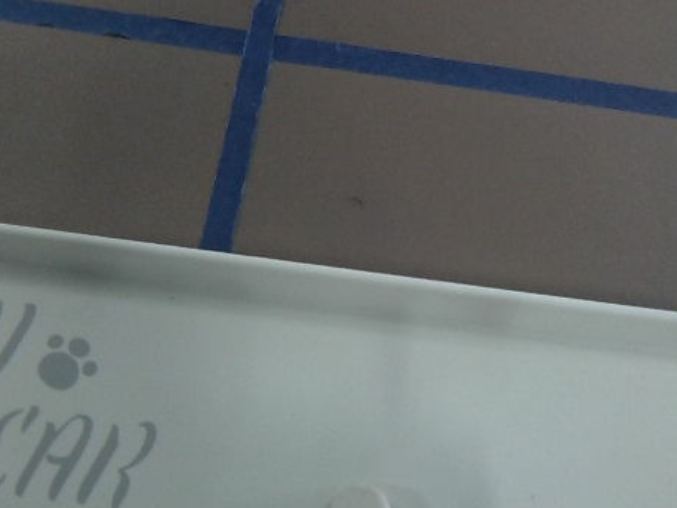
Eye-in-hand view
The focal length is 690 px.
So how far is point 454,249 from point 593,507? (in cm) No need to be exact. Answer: Roughly 9 centimetres.
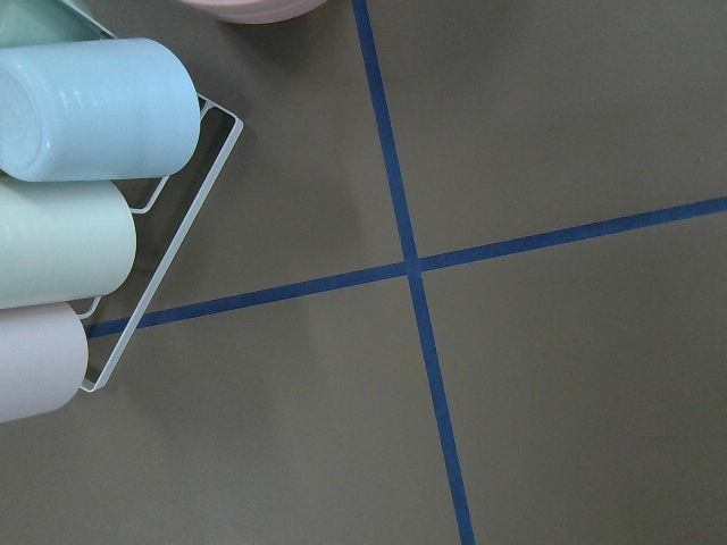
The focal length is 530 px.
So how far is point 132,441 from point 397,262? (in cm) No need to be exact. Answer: Roughly 24 centimetres.
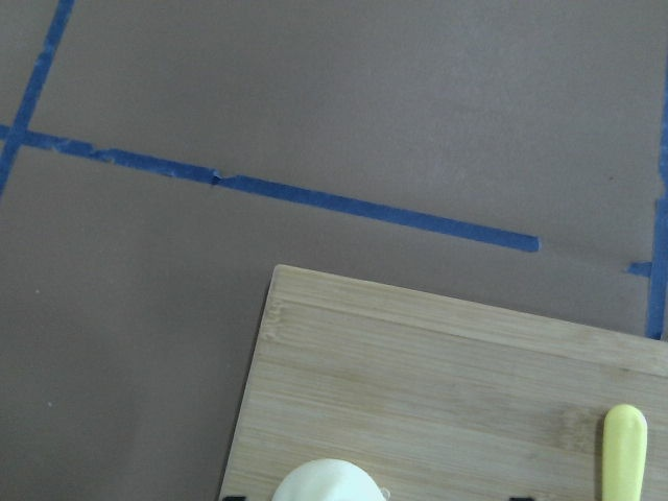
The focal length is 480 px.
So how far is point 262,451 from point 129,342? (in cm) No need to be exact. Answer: Roughly 10 centimetres.
